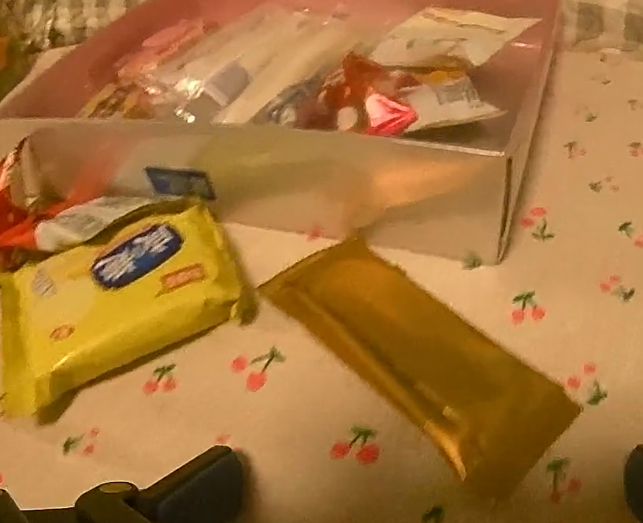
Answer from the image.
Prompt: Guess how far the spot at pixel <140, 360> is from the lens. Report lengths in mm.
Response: 191 millimetres from the camera.

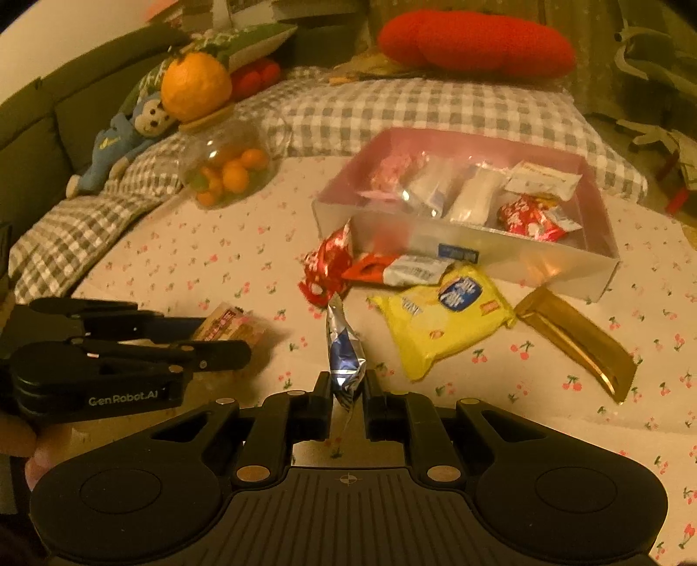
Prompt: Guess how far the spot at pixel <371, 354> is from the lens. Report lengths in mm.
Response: 216 millimetres from the camera.

